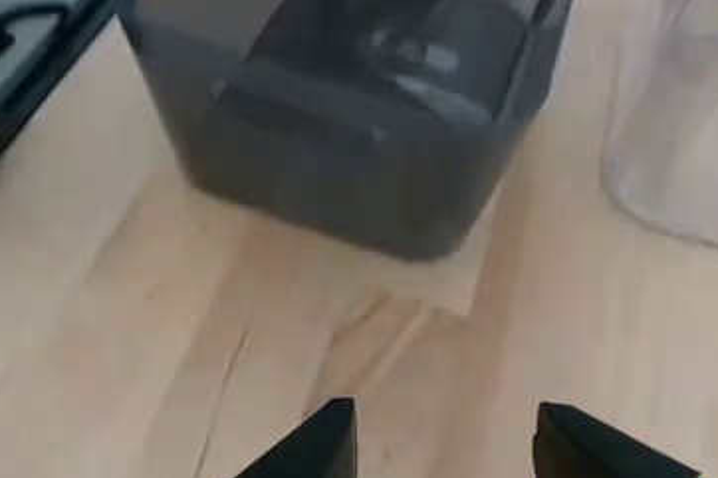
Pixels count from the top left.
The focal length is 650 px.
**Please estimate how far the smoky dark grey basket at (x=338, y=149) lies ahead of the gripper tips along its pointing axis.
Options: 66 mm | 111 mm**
111 mm

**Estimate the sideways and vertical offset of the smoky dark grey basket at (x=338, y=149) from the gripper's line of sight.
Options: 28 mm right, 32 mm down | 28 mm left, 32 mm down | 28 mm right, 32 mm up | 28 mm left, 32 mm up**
28 mm left, 32 mm up

